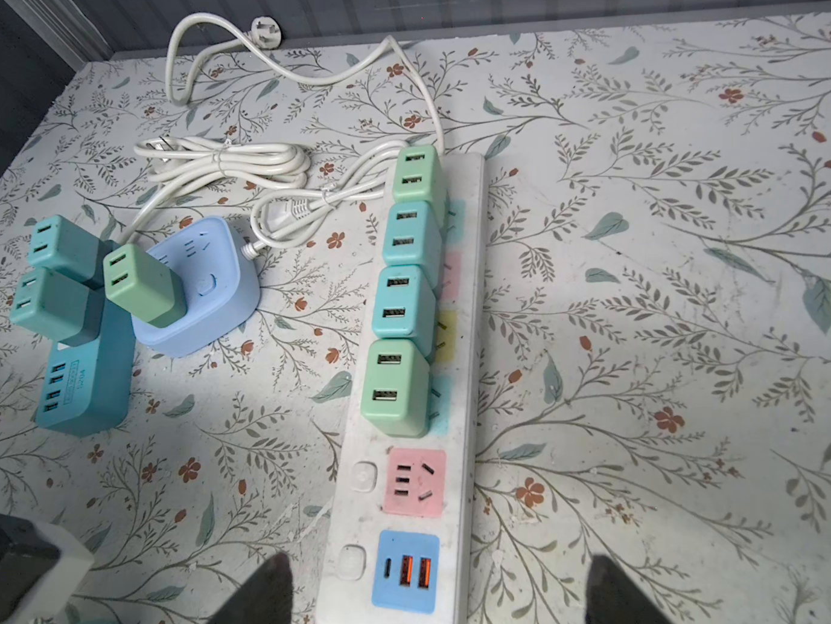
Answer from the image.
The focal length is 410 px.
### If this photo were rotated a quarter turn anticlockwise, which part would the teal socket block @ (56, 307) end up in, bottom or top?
bottom

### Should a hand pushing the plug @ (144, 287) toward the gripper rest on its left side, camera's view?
yes

